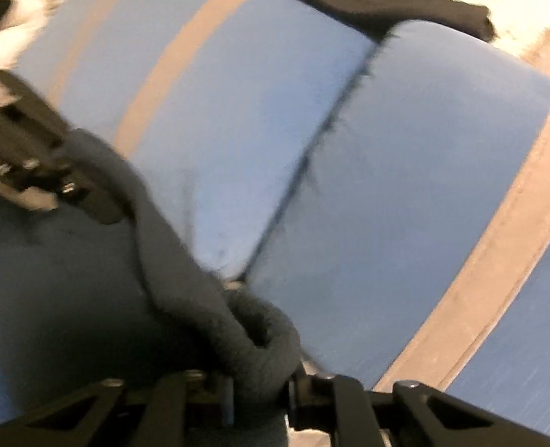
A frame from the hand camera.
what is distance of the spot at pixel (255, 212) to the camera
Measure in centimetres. 32.4
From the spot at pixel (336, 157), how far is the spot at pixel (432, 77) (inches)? 3.9
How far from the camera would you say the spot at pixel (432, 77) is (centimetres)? 25.3
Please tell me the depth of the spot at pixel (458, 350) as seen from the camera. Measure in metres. 0.211
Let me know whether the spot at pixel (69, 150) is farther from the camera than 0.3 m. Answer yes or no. no
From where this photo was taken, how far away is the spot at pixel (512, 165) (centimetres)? 21.1
